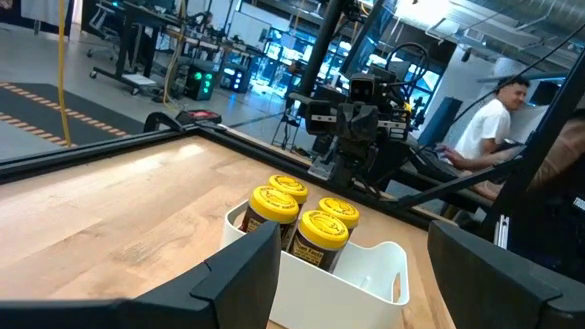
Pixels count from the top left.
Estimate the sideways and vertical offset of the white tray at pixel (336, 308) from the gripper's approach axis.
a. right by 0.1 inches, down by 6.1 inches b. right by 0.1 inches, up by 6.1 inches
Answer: a
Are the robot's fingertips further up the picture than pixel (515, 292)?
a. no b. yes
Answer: b
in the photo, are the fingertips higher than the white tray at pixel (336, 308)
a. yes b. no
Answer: a
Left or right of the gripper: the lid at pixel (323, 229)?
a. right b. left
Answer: b
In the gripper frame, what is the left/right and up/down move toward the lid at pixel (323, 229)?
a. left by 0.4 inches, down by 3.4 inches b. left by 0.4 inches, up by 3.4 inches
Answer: a
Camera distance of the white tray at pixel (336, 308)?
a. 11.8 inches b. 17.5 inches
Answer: a
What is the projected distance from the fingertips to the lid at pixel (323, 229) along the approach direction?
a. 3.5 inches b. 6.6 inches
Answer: b
